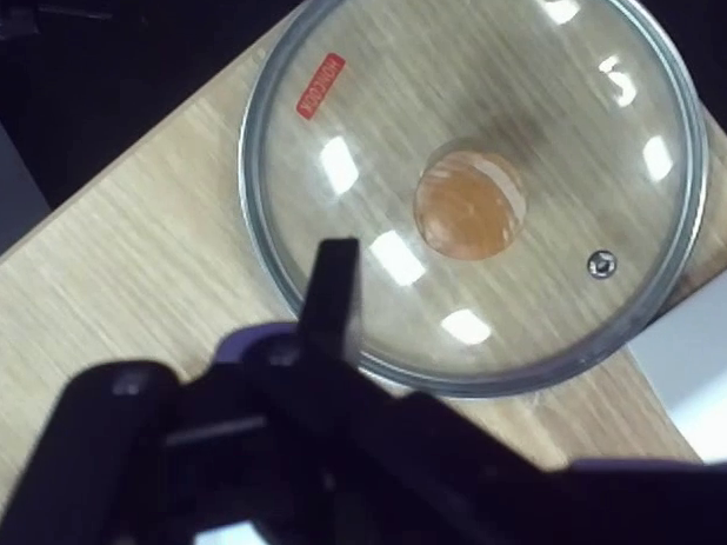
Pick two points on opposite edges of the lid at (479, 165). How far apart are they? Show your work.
Physical size ≈ 17.8 cm
Edge pixels: (295, 17), (657, 309)
Size in the image = sqrt((657 - 295)^2 + (309 - 17)^2) = 465 px
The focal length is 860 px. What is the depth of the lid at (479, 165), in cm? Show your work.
Depth = focal length * physical size / size in the image = 860 * 17.8 / 465 = 32.9 cm
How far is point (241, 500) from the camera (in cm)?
11.6
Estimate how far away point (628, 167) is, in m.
0.336
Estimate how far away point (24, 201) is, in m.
1.075
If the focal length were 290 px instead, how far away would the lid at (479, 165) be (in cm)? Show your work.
Depth = focal length * physical size / size in the image = 290 * 17.8 / 465 = 11.1 cm
